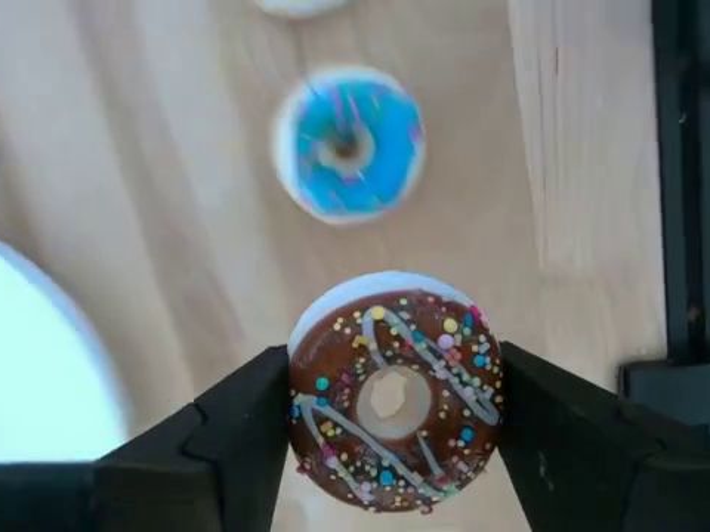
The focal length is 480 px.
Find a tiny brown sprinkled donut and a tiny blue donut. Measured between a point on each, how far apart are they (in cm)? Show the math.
Tiny brown sprinkled donut: pixel (397, 367), depth ≈ 8.9 cm
Tiny blue donut: pixel (351, 127), depth ≈ 14.8 cm
Offset across the image ≈ 6.2 cm
Depth offset = 14.8 - 8.9 = 5.9 cm
Straight-line distance = √(offset across the image² + depth offset²) = √(6.2² + 5.9²) = 8.6 cm
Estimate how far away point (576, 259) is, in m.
0.174
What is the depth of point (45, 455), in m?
0.196
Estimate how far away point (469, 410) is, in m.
0.090
